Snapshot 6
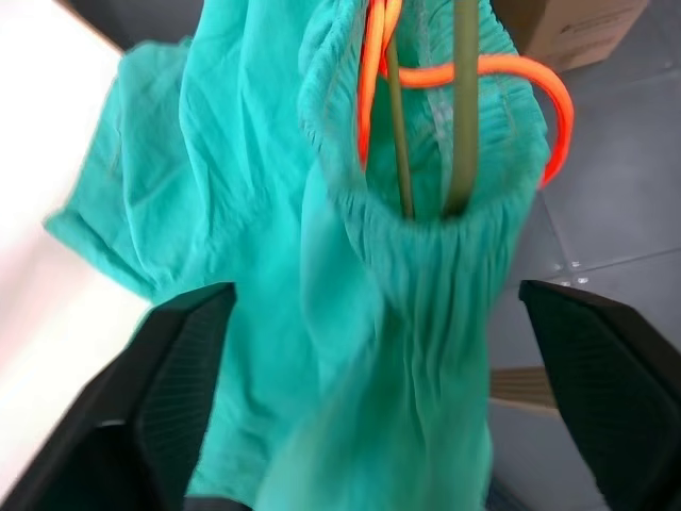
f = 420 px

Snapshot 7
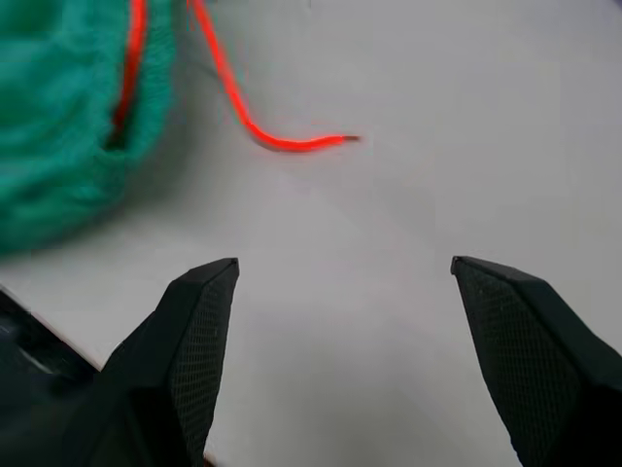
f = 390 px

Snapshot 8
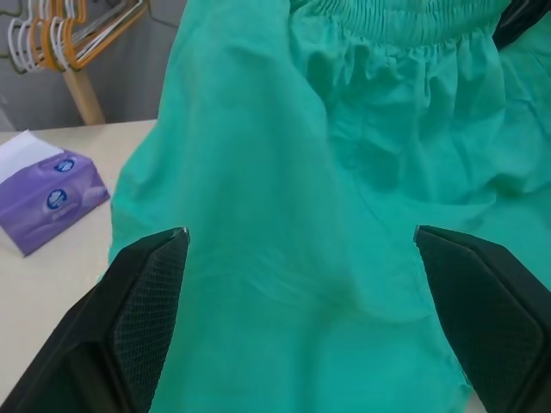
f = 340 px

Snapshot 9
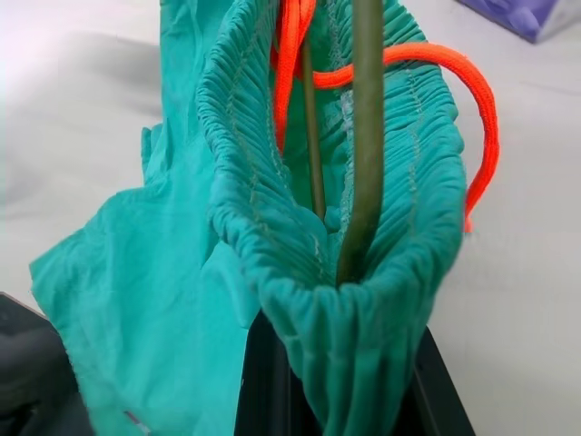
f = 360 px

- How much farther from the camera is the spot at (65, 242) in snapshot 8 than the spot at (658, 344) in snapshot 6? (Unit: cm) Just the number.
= 31.4
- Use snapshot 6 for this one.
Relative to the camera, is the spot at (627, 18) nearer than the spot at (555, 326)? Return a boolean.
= false
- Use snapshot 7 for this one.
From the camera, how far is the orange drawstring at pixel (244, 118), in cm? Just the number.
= 22.6
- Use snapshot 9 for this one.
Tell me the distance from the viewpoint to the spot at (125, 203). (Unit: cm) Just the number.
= 23.6
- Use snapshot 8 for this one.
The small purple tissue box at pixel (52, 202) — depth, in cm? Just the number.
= 38.4
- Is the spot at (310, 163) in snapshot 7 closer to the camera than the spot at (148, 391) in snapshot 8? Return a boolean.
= false
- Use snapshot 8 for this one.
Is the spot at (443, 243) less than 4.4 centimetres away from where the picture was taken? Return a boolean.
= false
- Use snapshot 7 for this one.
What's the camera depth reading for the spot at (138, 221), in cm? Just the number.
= 18.6
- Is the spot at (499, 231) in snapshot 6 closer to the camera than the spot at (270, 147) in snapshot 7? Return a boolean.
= true
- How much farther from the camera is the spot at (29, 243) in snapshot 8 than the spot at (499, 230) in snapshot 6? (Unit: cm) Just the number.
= 28.6
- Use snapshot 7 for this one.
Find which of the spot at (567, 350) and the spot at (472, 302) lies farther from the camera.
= spot at (472, 302)
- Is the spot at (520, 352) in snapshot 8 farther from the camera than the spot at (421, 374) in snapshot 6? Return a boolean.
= false
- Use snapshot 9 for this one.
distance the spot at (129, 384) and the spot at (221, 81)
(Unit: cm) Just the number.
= 17.4
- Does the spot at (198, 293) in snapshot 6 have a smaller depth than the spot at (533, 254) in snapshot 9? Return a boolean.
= true
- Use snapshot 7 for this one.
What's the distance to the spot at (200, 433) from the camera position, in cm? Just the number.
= 6.9
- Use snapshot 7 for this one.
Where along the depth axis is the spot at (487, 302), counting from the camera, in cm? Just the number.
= 8.5
